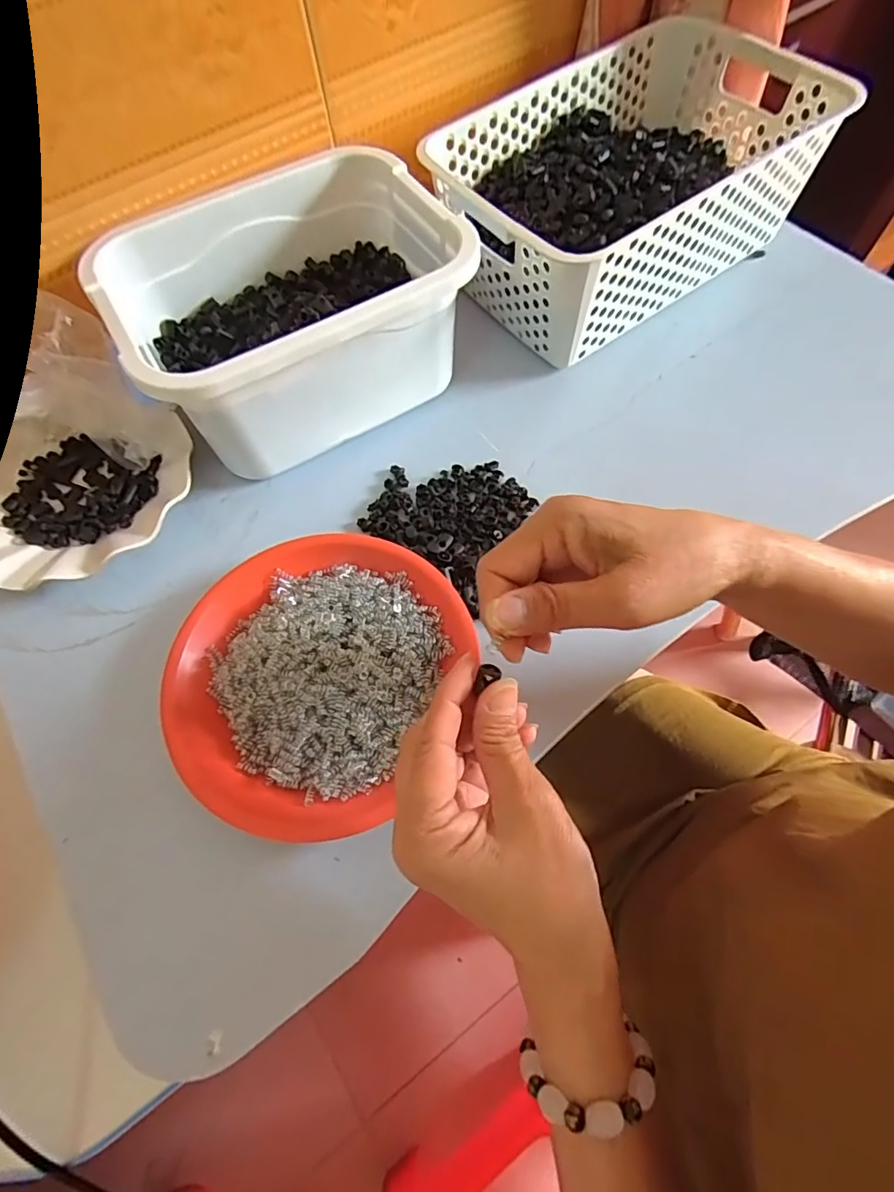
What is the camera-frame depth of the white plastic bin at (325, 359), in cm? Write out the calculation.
Opposite edges: (133, 382), (468, 222)
Actual span across the view ≈ 29.8 cm
Span in pixels = √((468 − 133)² + (382 − 222)²) = 371 px
Focal length ≈ 530 px
Distance = focal length × actual span / span in pixels = 530 × 29.8 / 371 = 42.6 cm
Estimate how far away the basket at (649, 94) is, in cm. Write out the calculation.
Opposite edges: (465, 291), (866, 90)
Actual span across the view ≈ 40.3 cm
Span in pixels = √((866 − 465)² + (291 − 90)²) = 449 px
Distance = focal length × actual span / span in pixels = 530 × 40.3 / 449 = 47.6 cm
